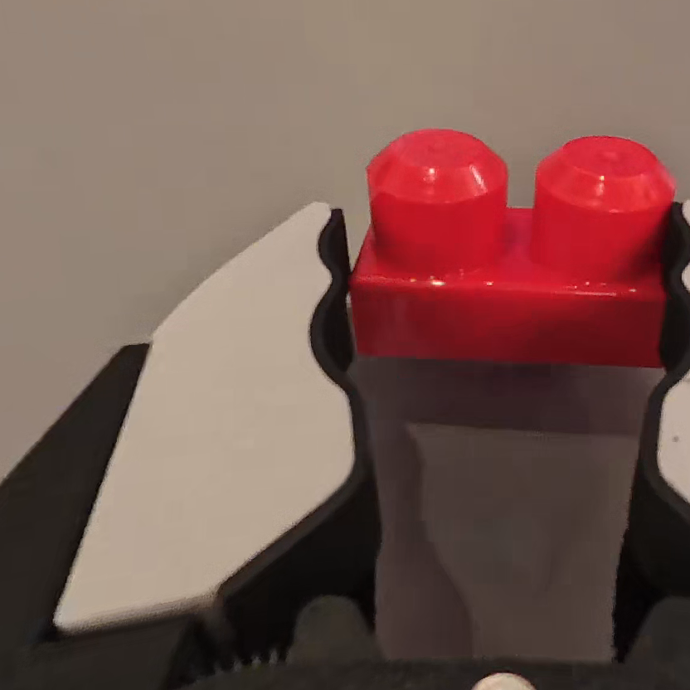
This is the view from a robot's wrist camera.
Question: camera to the point at [1, 498] longer than camera to the point at [458, 444]?
Answer: nope

Question: camera to the point at [278, 493] longer than camera to the point at [591, 3]?
Answer: nope

Question: Report the depth value at the point at [233, 658].
Answer: Depth: 73 millimetres.

